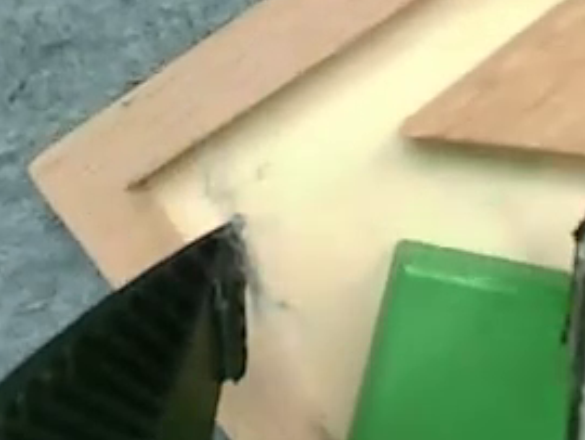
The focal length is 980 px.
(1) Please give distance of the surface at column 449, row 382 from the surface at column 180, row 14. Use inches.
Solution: About 2.4 in
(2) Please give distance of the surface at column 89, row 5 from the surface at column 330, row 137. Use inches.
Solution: About 1.4 in
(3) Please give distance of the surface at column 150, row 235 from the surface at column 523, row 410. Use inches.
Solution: About 2.1 in
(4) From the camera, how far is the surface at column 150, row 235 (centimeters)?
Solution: About 12.9 cm
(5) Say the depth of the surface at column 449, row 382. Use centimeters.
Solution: About 13.3 cm
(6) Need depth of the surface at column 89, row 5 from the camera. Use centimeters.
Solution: About 12.8 cm
